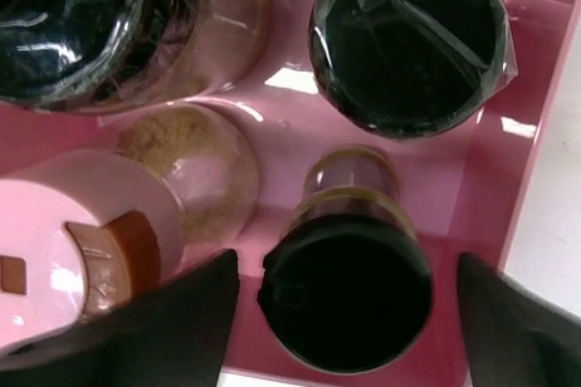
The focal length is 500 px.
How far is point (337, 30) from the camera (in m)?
0.097
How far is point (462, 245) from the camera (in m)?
0.196
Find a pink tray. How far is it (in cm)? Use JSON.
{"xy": [463, 177], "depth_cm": 21.3}
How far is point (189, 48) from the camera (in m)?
0.118
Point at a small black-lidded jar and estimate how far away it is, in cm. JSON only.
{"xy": [410, 45], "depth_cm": 9.7}
